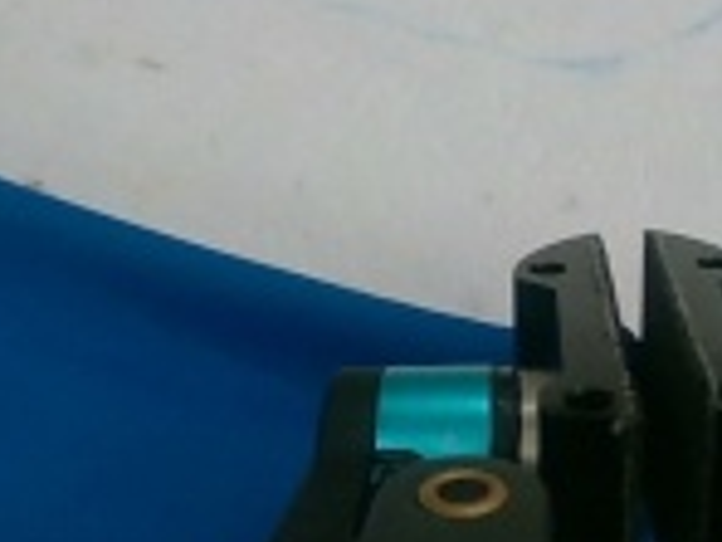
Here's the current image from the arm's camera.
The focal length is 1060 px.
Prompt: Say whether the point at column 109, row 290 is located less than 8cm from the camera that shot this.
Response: no

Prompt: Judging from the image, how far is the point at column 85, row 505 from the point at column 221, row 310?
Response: 3.2cm

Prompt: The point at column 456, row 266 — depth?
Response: 15.4cm

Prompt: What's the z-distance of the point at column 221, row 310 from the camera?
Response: 15.4cm

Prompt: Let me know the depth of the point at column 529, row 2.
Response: 18.3cm

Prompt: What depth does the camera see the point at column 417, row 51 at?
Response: 18.1cm

